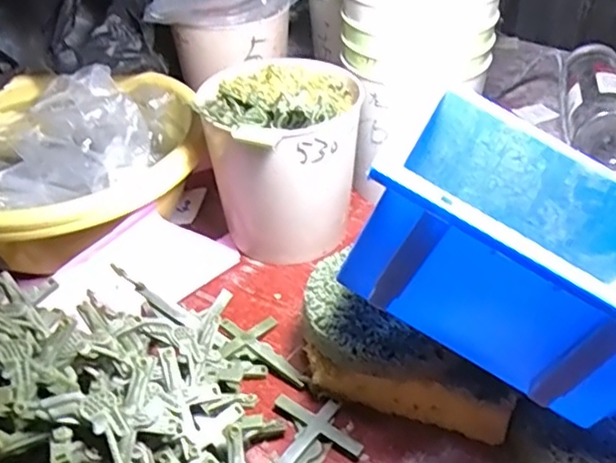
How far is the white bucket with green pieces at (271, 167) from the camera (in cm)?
45.3
